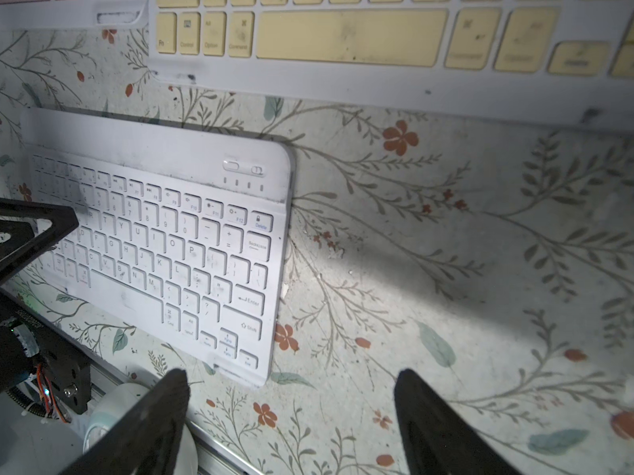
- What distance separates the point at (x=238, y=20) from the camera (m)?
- About 0.131 m.
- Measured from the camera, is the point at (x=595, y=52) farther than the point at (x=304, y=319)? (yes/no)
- No.
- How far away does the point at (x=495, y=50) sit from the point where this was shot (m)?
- About 0.104 m.
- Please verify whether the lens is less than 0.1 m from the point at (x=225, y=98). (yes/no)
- No.
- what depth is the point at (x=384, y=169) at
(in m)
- About 0.127 m.
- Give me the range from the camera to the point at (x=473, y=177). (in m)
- About 0.117 m.
